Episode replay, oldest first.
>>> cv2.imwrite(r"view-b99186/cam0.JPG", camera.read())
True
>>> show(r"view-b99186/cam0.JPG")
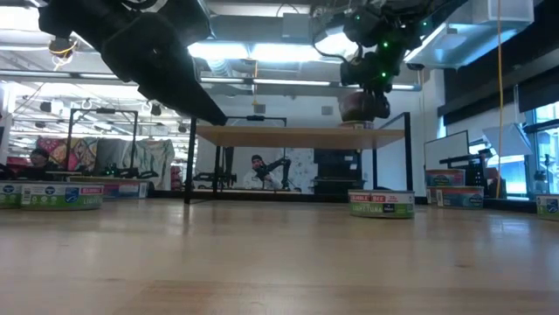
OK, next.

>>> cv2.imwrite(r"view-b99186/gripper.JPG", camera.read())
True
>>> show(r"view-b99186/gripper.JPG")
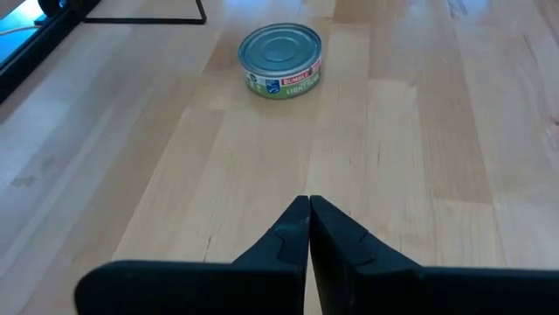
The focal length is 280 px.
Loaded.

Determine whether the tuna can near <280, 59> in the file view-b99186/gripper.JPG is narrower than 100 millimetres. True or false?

True

